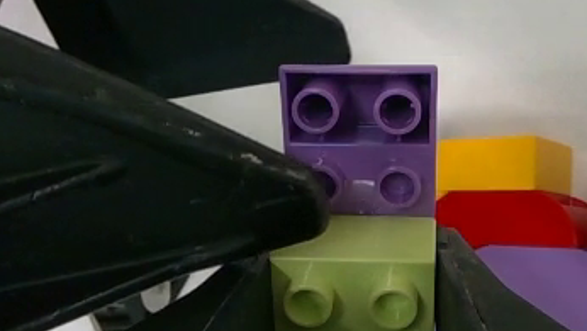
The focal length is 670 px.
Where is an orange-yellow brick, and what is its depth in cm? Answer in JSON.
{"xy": [509, 162], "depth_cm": 23.4}
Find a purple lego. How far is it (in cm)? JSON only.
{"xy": [358, 123], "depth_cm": 13.6}
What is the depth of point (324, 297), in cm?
12.0
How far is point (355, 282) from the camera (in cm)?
12.3
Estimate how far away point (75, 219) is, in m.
0.109
